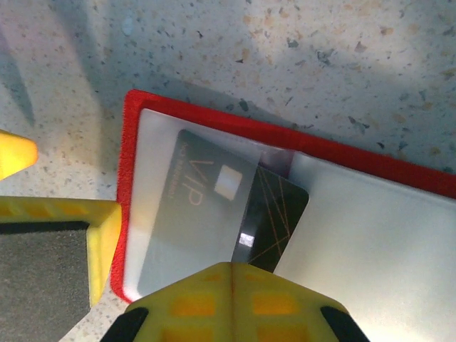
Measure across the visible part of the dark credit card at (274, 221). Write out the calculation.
Real size: about 1.8 cm
Edges: (244, 213), (295, 227)
Size in the image = sqrt((295 - 244)^2 + (227 - 213)^2) = 53 px
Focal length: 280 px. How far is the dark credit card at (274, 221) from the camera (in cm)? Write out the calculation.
Depth = focal length * real size / size in the image = 280 * 1.8 / 53 = 9.5 cm
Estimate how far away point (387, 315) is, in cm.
8.7
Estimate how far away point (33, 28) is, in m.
0.17
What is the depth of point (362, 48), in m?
0.08
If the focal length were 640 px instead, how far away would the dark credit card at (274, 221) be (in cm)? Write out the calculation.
Depth = focal length * real size / size in the image = 640 * 1.8 / 53 = 21.7 cm
